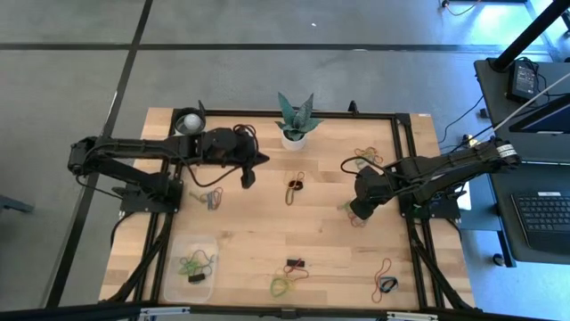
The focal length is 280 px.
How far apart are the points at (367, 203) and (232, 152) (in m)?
0.411
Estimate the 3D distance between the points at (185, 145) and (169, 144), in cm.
3.9
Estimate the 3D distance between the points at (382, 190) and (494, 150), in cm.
26.9
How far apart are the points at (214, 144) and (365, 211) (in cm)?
45.6
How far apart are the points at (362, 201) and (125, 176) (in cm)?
67.8
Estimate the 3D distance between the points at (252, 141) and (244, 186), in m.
0.129
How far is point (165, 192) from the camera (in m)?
0.915
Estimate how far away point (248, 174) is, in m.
0.769
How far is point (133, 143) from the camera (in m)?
0.689
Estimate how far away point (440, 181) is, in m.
0.864
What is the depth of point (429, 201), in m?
0.908
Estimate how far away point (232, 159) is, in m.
0.777
